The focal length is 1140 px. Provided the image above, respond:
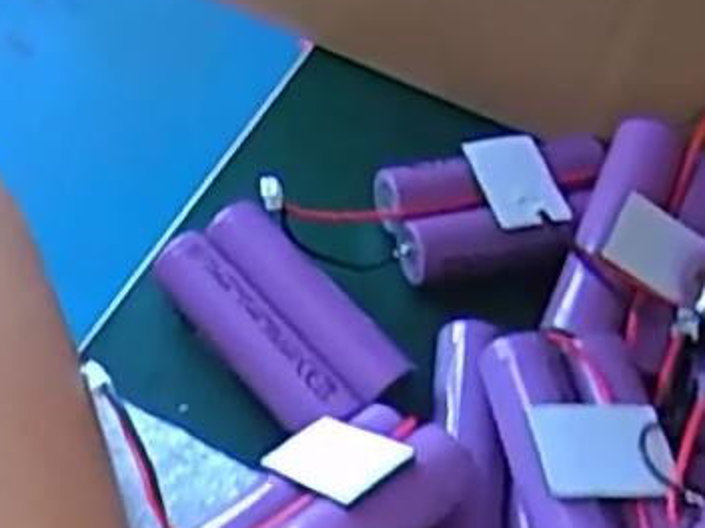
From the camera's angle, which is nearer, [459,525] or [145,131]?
[459,525]

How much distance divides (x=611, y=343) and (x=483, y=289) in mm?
43

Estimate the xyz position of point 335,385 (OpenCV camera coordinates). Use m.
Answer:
(-0.005, 0.029, 0.283)

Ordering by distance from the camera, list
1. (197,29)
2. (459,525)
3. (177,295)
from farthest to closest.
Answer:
(197,29)
(177,295)
(459,525)

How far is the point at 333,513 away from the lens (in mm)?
245

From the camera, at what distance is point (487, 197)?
1.079 ft

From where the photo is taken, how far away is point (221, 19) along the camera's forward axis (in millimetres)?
1361

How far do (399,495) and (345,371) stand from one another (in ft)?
0.138

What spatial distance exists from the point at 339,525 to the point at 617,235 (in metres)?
0.113

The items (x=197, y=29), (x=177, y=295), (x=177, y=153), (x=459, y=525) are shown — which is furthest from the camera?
(x=177, y=153)

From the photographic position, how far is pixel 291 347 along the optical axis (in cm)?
28.8

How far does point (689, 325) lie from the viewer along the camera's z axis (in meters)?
0.304

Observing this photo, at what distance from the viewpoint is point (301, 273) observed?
1.000 feet

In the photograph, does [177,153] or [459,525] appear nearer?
[459,525]

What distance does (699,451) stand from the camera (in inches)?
11.40

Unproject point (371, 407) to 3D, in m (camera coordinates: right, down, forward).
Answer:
(0.004, 0.034, 0.279)

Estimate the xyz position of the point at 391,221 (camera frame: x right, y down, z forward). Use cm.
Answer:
(1.0, -1.2, 32.2)

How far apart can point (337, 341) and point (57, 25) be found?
4.025ft

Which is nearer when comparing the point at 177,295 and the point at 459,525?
the point at 459,525

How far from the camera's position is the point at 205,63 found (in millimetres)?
1451

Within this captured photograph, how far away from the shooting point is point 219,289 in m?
0.294

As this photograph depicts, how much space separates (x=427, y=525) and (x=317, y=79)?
165 mm
